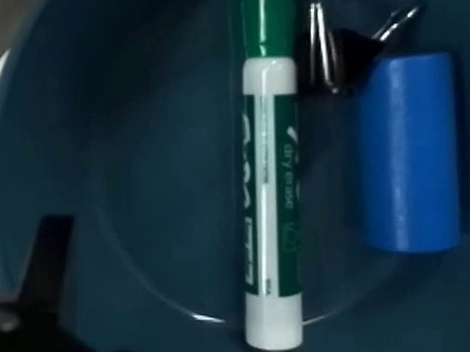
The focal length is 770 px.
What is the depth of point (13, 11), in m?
1.085
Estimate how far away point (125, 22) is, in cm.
23.2
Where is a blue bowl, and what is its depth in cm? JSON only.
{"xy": [112, 153], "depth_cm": 25.0}
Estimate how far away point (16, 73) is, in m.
0.186
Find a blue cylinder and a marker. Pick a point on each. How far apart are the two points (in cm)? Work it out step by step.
Blue cylinder: at (407, 100), depth ≈ 23.4 cm
Marker: at (271, 281), depth ≈ 24.2 cm
Gap in the image plane ≈ 6.9 cm
Depth gap = 24.2 − 23.4 = 0.8 cm
Straight-line distance = √(gap in the image plane² + depth gap²) = √(6.9² + 0.8²) = 6.9 cm
